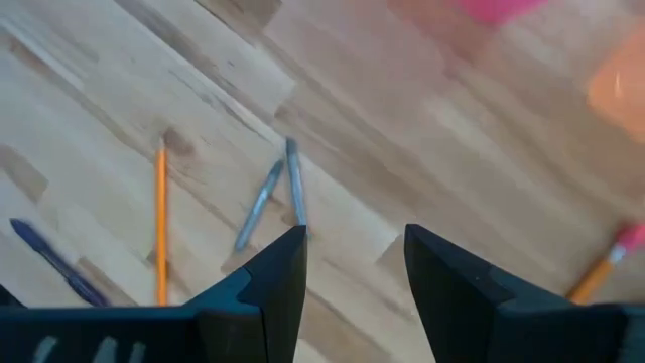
Work out whether the dark pen at pixel x=55, y=264 or the spot at pixel x=349, y=122 is the more distant one.
a. the spot at pixel x=349, y=122
b. the dark pen at pixel x=55, y=264

b. the dark pen at pixel x=55, y=264

What is the distance between the camera and the orange pencil at pixel x=162, y=222?
a. 472 millimetres
b. 193 millimetres
c. 123 millimetres
d. 302 millimetres

d. 302 millimetres

I want the one farther from the camera, the spot at pixel x=589, y=199 or the spot at pixel x=142, y=260.
a. the spot at pixel x=142, y=260
b. the spot at pixel x=589, y=199

a. the spot at pixel x=142, y=260

Which has the larger distance to the camera, the spot at pixel x=461, y=77 or the spot at pixel x=479, y=288?
a. the spot at pixel x=461, y=77
b. the spot at pixel x=479, y=288

a. the spot at pixel x=461, y=77

Compute the depth of the spot at pixel x=397, y=213 in camera coordinates.
a. 268 millimetres
b. 173 millimetres
c. 111 millimetres
d. 72 millimetres

a. 268 millimetres

So how far away from us is the spot at pixel x=173, y=277 in this picture?
a. 587 millimetres
b. 309 millimetres

b. 309 millimetres

